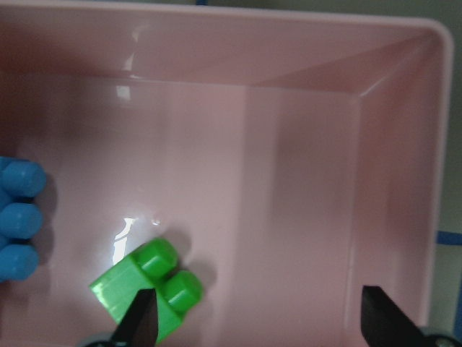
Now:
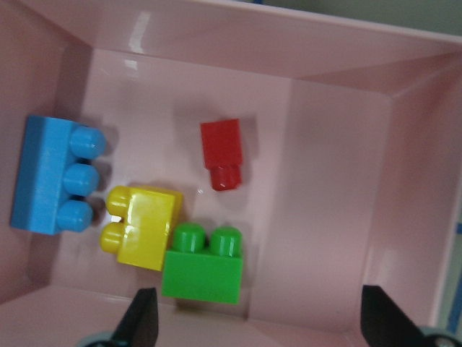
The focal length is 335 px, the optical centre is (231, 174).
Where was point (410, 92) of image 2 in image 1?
[377, 88]
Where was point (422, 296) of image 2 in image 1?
hidden
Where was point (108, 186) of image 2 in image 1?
[55, 224]
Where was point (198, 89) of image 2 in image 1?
[144, 107]
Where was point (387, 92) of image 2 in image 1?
[353, 91]
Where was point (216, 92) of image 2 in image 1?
[164, 109]
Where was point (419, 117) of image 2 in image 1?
[389, 115]
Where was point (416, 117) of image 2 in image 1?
[385, 116]
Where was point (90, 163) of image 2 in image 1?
[33, 200]
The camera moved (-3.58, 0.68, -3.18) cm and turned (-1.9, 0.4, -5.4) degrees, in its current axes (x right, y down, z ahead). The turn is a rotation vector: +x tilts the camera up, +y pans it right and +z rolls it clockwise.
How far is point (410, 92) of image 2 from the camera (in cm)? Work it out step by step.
Match in image 1: (377, 88)
Lens distortion: small
Corrected for the turn = (377, 88) rotated by (1.9, -0.4, 5.4) degrees = (383, 91)
Disparity in x = 383 - 410 = -27 px
Pixels from centre = 383 - 231 = 152 px
Depth = (focal length * move right - pixels from centre * move ahead) / disparity = (335 * (-3.58) - 152 * (-3.18)) / (-27) = (-1199.3 - (-483.36)) / (-27) = -715.94 / (-27) = 26.5 cm
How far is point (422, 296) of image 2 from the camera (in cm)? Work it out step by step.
Match in image 1: hidden, so can't triangulate
Depth by eye ~ 21.4 cm
